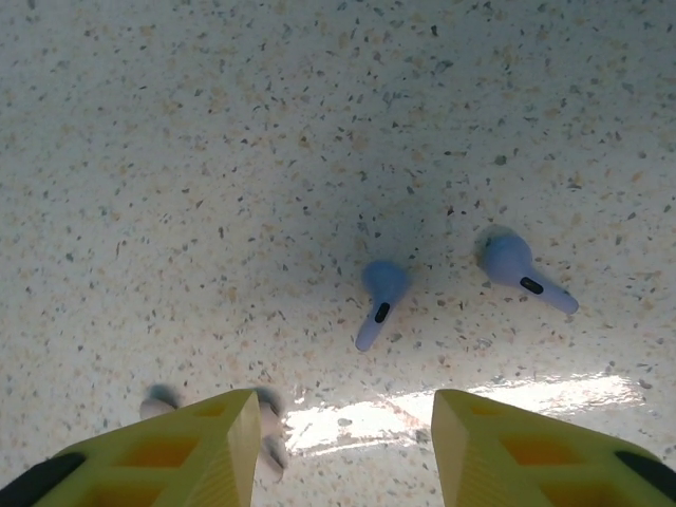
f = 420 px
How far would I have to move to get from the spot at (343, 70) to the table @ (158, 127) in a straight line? That's roughly 0.076 m.
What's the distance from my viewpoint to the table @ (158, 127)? Somewhere near 0.161 m.
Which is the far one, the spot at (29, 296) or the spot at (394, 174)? The spot at (29, 296) is further.
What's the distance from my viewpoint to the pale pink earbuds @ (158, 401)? 0.168 m.
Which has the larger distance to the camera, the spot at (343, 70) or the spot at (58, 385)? The spot at (58, 385), it's more distant.
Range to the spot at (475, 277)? That's 0.141 m.
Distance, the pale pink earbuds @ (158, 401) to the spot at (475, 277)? Somewhere around 0.134 m.
